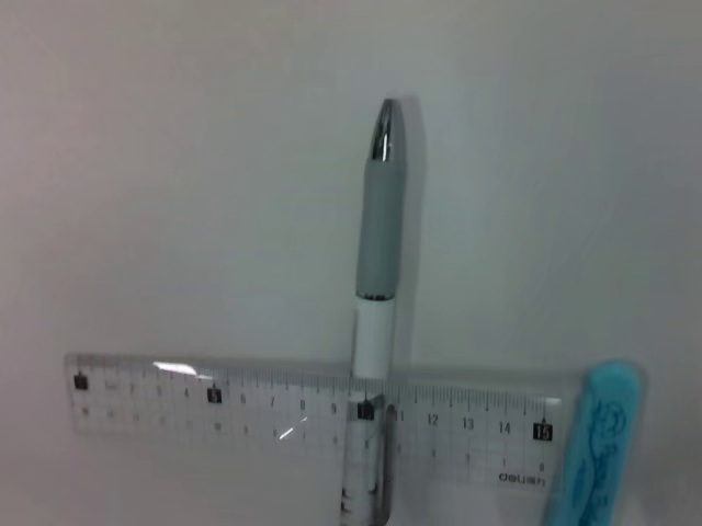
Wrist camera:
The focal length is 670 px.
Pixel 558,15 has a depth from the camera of 17.0 centimetres.
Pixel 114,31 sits 19.2 centimetres from the camera.
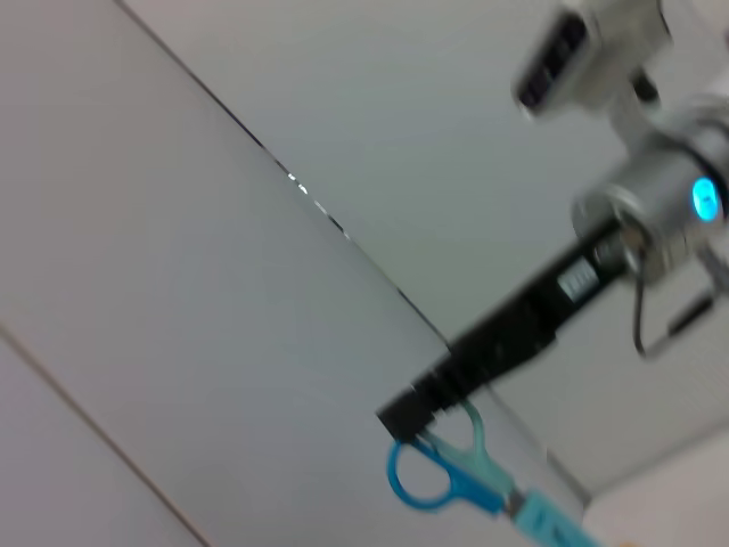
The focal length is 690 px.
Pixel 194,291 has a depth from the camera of 60.1 centimetres.
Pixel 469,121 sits 69.5 centimetres from the camera.
